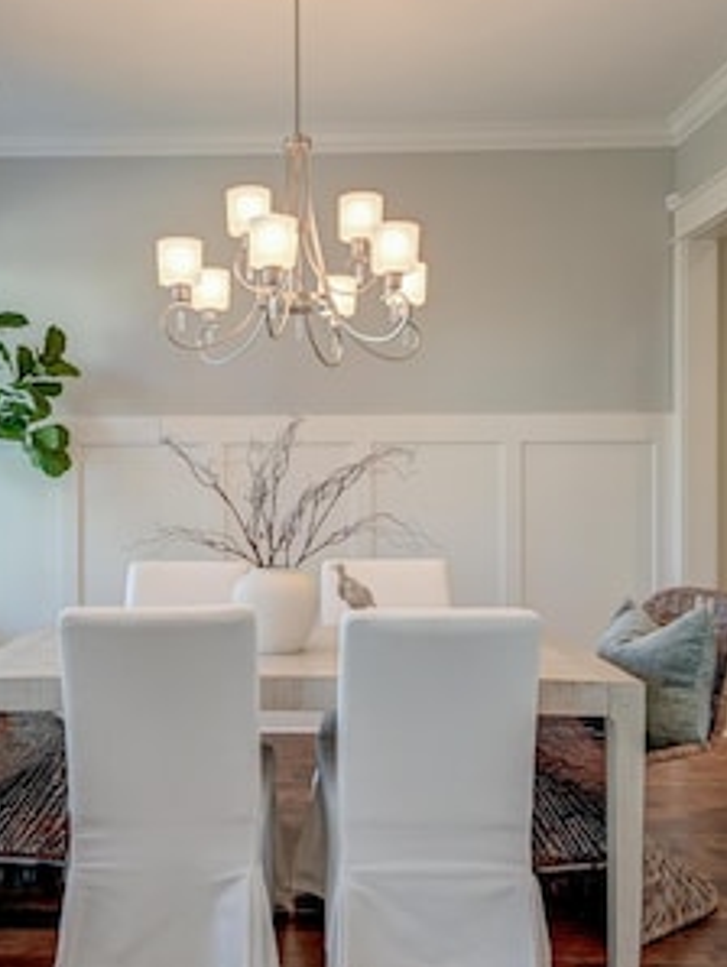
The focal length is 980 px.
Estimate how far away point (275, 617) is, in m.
2.768
